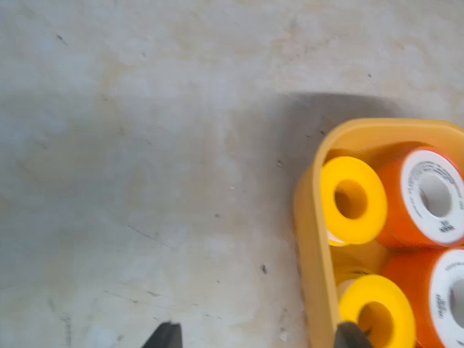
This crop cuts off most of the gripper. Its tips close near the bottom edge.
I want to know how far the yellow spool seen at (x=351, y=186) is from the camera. 0.223 m.
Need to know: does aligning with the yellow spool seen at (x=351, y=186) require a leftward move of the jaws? No.
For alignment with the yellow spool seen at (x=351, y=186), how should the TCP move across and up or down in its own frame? 0.063 m right / 0.027 m down.
